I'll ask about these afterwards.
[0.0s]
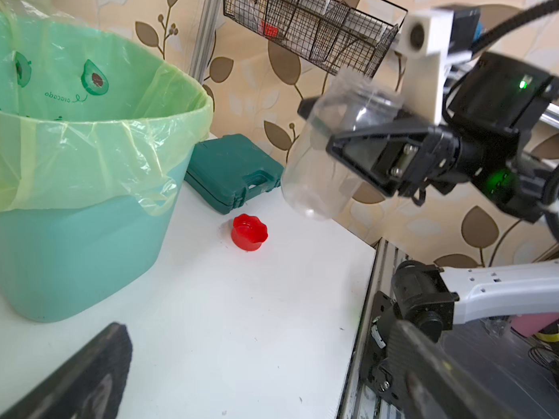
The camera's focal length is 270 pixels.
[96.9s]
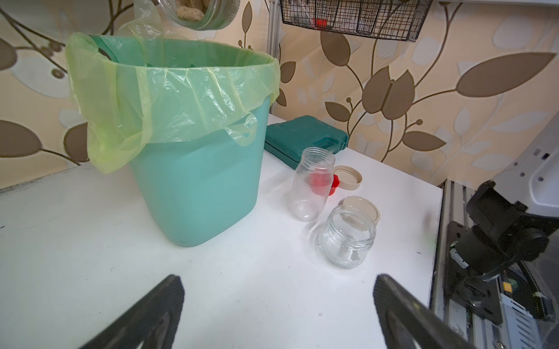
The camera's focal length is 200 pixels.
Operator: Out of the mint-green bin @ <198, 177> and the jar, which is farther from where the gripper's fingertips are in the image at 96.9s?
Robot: The jar.
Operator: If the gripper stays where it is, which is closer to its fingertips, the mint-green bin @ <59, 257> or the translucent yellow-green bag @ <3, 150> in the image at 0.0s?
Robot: The translucent yellow-green bag.
